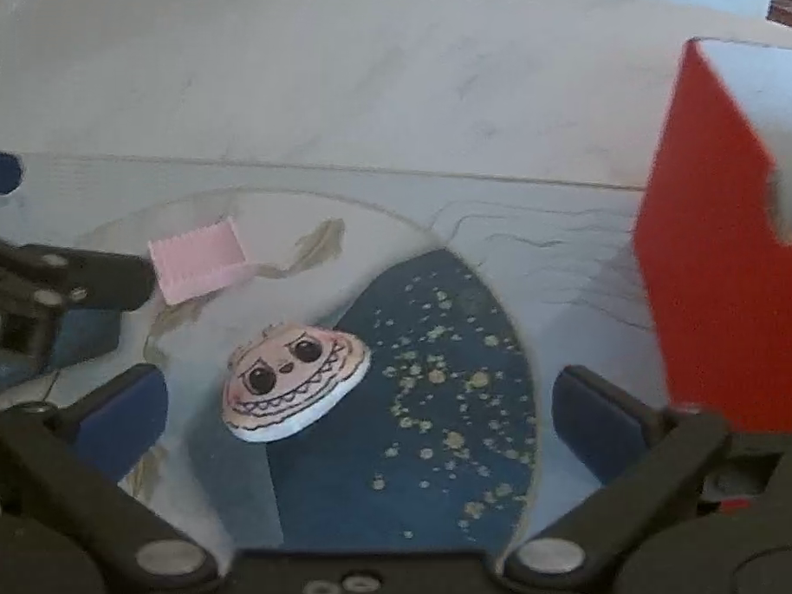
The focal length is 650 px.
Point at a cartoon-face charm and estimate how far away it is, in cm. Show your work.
Location: (291, 379)
Opposite edges: (222, 420), (354, 334)
Apparent size = sqrt((354 - 222)^2 + (420 - 334)^2) = 158 px
True size ≈ 5.5 cm
Distance from the camera = focal length * true size / apparent size = 650 * 5.5 / 158 = 22.6 cm
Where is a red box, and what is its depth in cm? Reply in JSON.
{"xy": [750, 323], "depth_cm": 17.2}
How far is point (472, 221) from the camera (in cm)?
31.5
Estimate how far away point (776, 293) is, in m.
0.158
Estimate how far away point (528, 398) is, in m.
0.238
